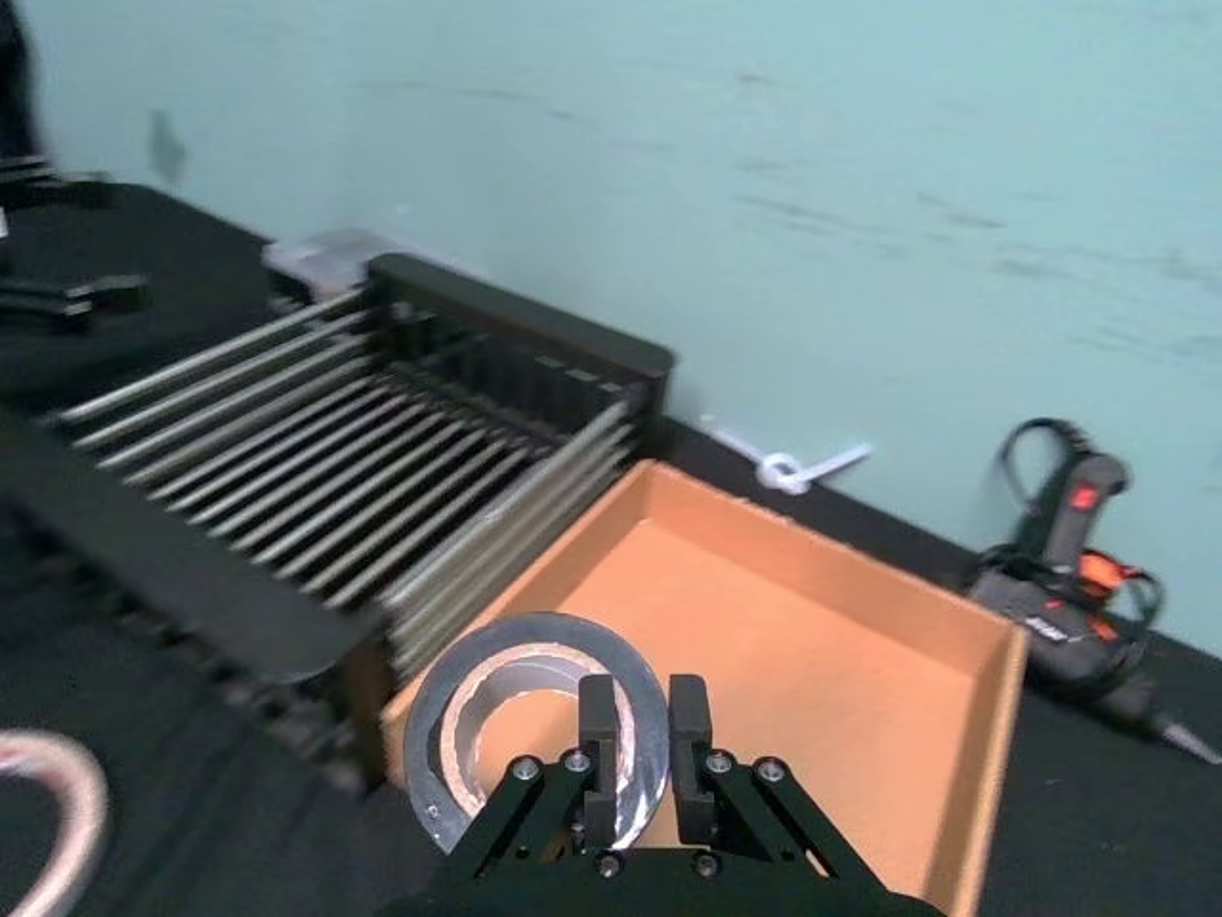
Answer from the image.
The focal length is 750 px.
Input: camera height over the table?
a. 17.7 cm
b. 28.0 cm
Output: b. 28.0 cm
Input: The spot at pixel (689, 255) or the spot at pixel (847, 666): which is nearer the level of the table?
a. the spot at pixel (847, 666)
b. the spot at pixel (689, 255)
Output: a. the spot at pixel (847, 666)
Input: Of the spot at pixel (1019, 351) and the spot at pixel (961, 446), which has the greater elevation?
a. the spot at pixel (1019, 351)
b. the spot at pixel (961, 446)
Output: a. the spot at pixel (1019, 351)
